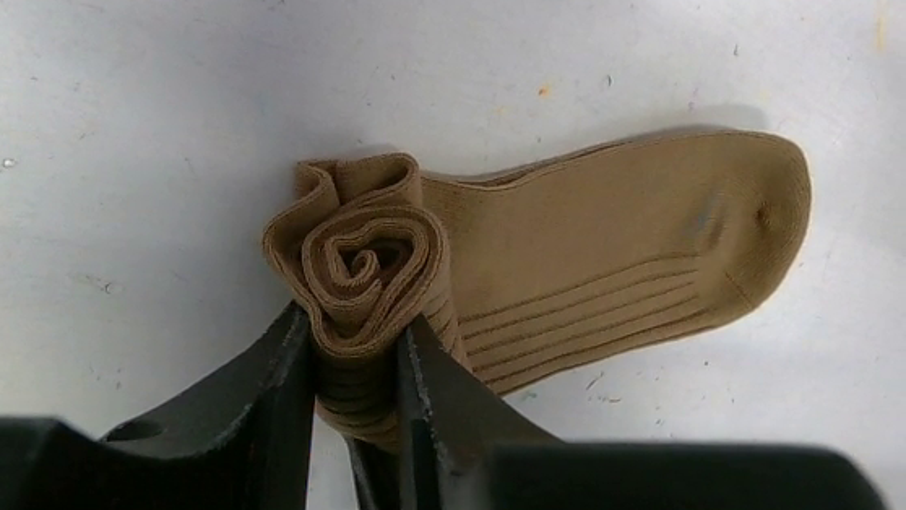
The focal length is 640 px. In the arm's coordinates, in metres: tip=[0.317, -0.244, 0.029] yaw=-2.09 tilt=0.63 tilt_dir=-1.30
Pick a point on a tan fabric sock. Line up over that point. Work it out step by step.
Tan fabric sock: at (608, 250)
Where the gripper would land: (358, 315)
Gap right in the picture ≈ 0.090 m
Gap up in the picture ≈ -0.008 m, after correcting for the viewing angle (in raw pixels, the point is above the landing spot)
Picture right, in the arm's axes = (cos(yaw), sin(yaw)) = (cos(-2.09), sin(-2.09)) = (-0.496, -0.868)
Picture up, in the arm's axes = (-sin(yaw), cos(yaw)) = (0.868, -0.496)
Move = gap right × picture right + gap up × picture up = 0.090 × (-0.496, -0.868) + (-0.008) × (0.868, -0.496) = (-0.052, -0.074) m
Goal = tip + move = (0.317, -0.244) + (-0.052, -0.074) = (0.265, -0.318) m
Distance to move = √((-0.052)² + (-0.074)²) = 0.090 m
Lined up to begin with (within 0.02 m)? 0.090 ≥ 0.02, so no
